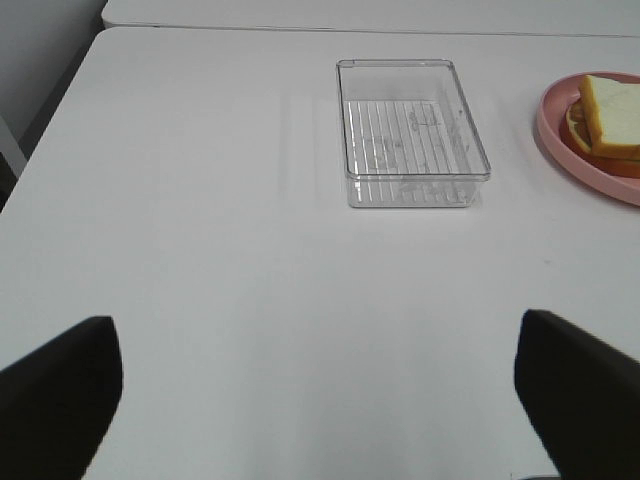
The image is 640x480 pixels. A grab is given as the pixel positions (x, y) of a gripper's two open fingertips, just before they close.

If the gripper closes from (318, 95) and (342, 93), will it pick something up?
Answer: No

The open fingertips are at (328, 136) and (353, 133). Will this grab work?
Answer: Yes

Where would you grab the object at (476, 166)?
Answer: [[330, 144], [352, 143]]

